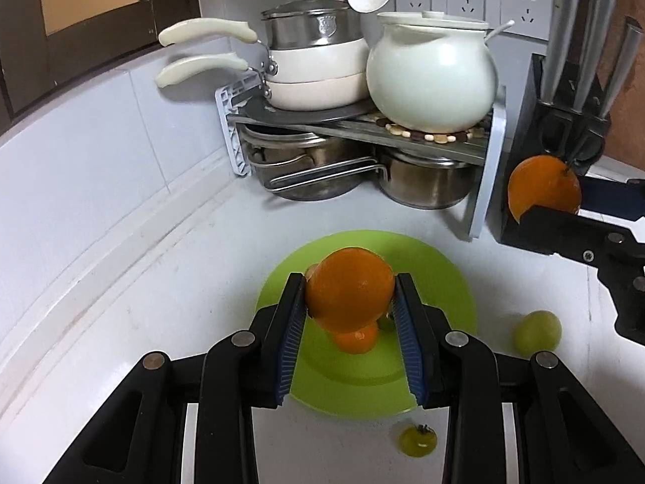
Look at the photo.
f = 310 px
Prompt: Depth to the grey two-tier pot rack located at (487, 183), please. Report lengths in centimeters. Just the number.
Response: 30.2

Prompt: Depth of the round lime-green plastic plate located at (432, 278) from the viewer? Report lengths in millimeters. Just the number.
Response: 315

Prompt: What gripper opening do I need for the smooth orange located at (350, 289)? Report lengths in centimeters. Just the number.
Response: 3.3

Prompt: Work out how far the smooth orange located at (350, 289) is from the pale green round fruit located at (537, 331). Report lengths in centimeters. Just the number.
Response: 22.5

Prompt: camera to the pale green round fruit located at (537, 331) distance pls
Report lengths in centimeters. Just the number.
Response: 22.3

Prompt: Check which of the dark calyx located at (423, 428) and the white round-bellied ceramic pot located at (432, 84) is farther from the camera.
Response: white round-bellied ceramic pot

